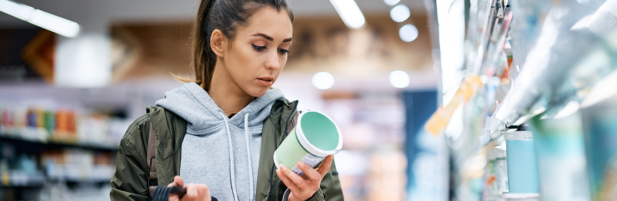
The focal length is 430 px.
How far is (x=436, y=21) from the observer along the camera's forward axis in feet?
12.6

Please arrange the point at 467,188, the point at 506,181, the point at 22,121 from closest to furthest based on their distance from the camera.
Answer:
the point at 506,181 < the point at 467,188 < the point at 22,121

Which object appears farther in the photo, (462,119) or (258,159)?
(462,119)

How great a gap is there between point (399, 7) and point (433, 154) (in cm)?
217

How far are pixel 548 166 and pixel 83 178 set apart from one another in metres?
5.43

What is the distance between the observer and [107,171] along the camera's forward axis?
5594 mm

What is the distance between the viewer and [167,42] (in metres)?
6.24

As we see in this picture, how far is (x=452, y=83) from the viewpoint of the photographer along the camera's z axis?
11.3 ft

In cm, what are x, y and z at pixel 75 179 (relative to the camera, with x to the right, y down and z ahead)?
(-268, 91, 499)

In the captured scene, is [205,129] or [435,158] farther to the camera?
[435,158]

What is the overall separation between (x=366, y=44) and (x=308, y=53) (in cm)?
80

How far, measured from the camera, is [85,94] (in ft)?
21.6

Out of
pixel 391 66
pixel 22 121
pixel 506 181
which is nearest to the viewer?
pixel 506 181

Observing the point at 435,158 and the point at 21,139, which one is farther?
the point at 435,158

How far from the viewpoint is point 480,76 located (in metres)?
2.07

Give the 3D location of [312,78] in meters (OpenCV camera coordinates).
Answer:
(0.06, -0.30, 6.04)

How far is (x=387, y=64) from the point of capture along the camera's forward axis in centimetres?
589

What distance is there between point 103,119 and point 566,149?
19.9ft

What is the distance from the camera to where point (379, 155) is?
6410 mm

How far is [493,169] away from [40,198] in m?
4.58

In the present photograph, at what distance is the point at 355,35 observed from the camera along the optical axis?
5.98 m

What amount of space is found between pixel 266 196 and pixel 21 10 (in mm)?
5908

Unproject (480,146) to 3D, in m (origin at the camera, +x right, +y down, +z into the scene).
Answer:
(0.69, 0.19, 1.75)
